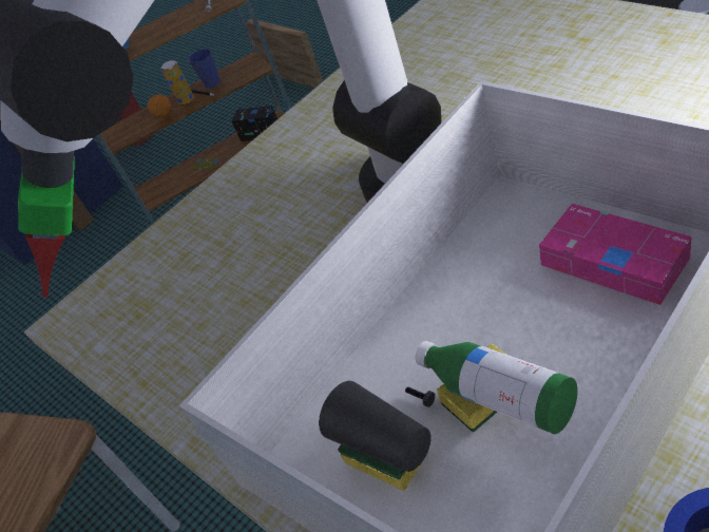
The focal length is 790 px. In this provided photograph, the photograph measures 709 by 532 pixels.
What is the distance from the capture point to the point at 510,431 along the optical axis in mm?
895

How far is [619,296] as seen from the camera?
38.67 inches

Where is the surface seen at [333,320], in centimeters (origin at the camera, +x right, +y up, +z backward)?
(-2.5, -6.8, -98.7)

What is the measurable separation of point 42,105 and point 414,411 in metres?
0.53

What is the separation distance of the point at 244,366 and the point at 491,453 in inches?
11.56

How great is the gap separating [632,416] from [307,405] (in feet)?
1.40

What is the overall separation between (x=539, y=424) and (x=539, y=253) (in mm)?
325

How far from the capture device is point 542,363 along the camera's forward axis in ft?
3.10

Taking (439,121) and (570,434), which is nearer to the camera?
(570,434)

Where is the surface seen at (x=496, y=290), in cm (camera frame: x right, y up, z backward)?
(19.0, -3.3, -104.5)

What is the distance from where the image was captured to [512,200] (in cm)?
115.7

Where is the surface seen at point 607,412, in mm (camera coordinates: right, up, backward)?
(285, -165, -877)

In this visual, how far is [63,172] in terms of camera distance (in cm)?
81.6

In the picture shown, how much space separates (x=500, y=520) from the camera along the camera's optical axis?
826 millimetres

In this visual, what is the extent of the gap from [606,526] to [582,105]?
0.52 metres

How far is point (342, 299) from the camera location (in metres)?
0.99

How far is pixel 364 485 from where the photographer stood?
35.46 inches

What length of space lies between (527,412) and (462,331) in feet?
0.72

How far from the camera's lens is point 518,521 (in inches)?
32.25
